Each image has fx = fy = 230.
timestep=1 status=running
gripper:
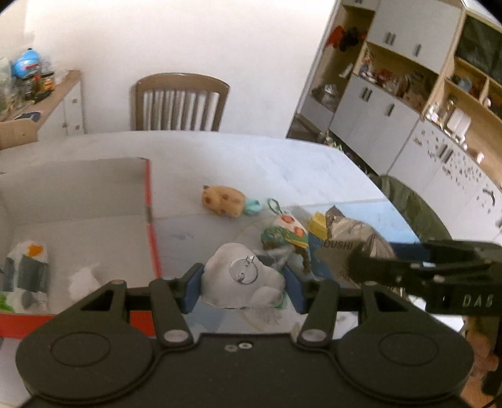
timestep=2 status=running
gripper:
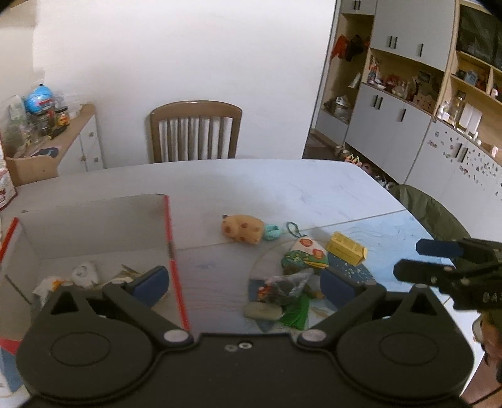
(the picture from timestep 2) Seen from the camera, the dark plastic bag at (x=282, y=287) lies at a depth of 12.0 inches.
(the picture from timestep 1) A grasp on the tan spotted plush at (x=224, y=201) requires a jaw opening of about 1.9 inches.
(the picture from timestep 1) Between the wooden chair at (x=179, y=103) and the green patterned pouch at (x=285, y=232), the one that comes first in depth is the green patterned pouch.
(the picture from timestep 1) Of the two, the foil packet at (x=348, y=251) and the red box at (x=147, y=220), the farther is the red box.
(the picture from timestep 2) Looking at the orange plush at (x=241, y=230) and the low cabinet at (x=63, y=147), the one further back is the low cabinet.
